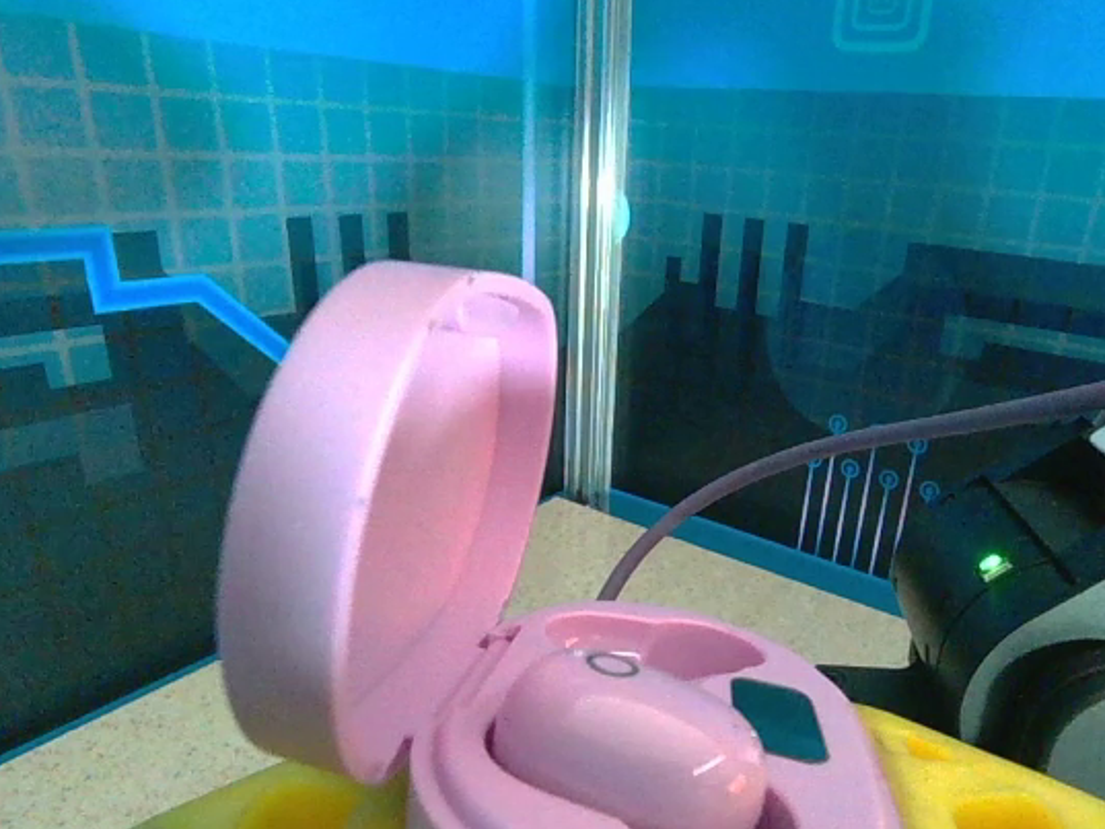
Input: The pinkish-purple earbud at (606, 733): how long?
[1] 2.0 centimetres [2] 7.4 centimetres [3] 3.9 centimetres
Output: [1]
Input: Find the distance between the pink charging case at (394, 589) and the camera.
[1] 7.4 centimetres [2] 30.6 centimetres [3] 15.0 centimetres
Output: [1]
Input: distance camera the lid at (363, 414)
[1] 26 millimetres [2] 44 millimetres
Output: [2]
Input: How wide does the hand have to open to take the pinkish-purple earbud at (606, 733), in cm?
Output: 1.1 centimetres.
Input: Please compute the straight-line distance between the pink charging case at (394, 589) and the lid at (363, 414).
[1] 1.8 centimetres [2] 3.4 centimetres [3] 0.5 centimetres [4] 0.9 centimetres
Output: [2]
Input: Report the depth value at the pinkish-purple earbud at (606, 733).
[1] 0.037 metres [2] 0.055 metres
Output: [2]
